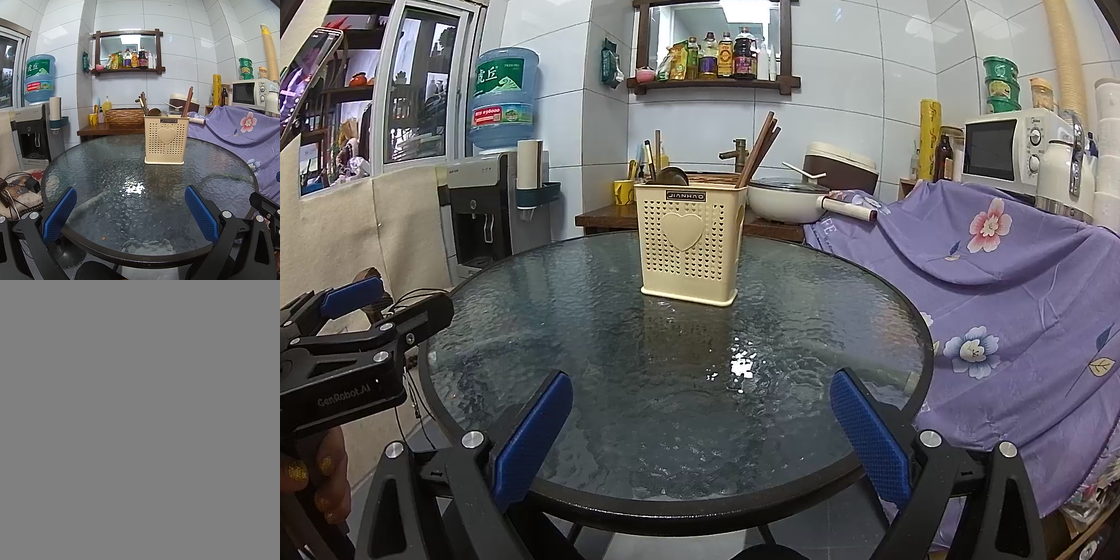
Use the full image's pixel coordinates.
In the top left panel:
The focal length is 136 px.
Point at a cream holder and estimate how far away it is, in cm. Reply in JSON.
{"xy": [165, 140], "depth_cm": 41.0}
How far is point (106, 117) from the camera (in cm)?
110.7
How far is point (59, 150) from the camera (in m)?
1.029
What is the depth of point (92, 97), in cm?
137.3
